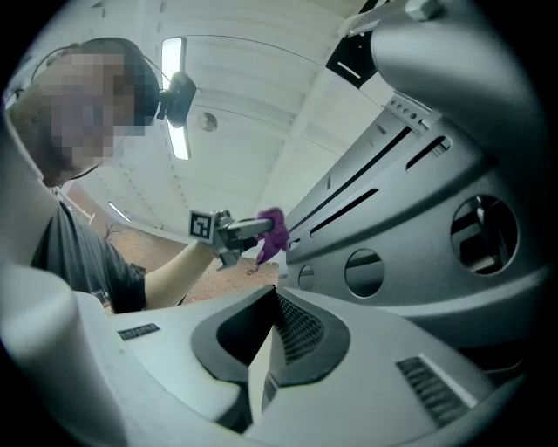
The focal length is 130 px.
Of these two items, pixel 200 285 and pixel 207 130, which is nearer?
pixel 207 130

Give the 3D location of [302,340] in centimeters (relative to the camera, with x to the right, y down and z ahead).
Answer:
(1.6, 7.6, 6.7)

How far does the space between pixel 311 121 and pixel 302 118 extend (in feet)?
0.451

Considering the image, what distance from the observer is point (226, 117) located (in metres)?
1.082

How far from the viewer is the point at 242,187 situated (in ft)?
6.585

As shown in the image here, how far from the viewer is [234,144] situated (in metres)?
1.382

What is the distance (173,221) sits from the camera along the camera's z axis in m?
3.274

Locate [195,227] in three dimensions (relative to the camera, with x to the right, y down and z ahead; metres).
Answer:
(-0.181, 0.012, 0.263)

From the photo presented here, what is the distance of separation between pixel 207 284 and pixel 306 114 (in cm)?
450.2

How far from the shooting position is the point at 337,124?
1.069m

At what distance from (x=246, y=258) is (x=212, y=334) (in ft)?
13.880

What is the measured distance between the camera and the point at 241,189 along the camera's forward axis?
2041 mm

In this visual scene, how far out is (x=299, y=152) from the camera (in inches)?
55.86

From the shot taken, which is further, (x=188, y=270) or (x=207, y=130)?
(x=207, y=130)

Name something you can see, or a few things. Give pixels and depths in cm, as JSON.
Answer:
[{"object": "cloth", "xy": [274, 231], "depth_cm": 31.1}]

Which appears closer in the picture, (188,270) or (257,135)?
(188,270)

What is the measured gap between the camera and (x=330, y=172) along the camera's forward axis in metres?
0.311

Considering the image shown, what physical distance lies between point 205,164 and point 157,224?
376.7cm
